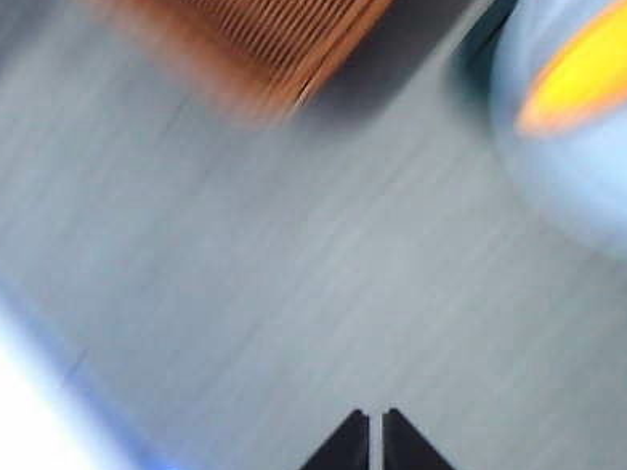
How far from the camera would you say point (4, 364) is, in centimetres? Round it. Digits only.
46

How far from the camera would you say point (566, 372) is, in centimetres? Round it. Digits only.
37

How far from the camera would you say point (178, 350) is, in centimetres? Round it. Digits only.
43

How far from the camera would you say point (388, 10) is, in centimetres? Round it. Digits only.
46

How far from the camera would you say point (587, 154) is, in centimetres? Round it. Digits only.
38

